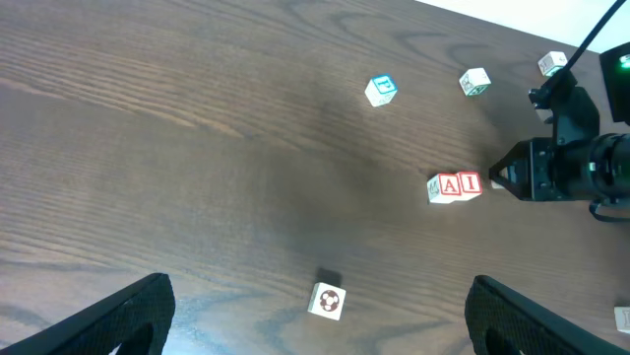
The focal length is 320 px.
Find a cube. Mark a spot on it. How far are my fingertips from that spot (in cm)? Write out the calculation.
Where the fingertips would meet: at (314, 291), depth ≈ 9.5 cm
Cube: at (475, 82), depth ≈ 48.7 cm
Forward = object depth - fingertip depth = 48.7 - 9.5 = 39.2 cm
Right of the fingertips ≈ 24.4 cm
Down from the fingertips ≈ -18.0 cm
Distance = √(forward² + right² + down²) = √(39.2² + 24.4² + (-18.0)²) = 49.6 cm
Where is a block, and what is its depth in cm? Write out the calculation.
Position in the image: (327, 297)
Edge pixels: (311, 296), (342, 305)
Size in pixels = √((342 - 311)² + (305 - 296)²) = 32 px
Physical size ≈ 3.4 cm
Depth = focal length × physical size / size in pixels = 320 × 3.4 / 32 = 34.0 cm
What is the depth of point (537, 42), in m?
0.59
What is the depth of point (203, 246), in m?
0.36
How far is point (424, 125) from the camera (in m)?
0.47
